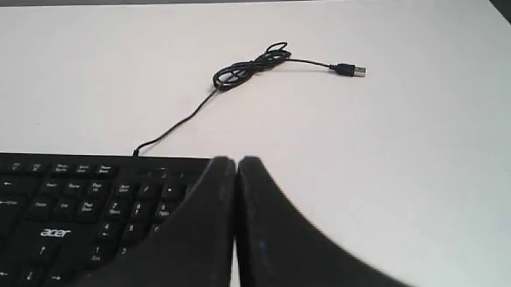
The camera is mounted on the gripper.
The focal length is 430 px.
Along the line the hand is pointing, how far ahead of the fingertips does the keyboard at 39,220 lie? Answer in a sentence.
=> The forward distance from the fingertips along the gripper's axis to the keyboard at 39,220 is 18.1 cm.
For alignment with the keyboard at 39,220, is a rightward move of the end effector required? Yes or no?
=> No.
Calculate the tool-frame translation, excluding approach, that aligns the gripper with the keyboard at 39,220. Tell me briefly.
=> Go 14.7 cm to the left and 13.9 cm down.
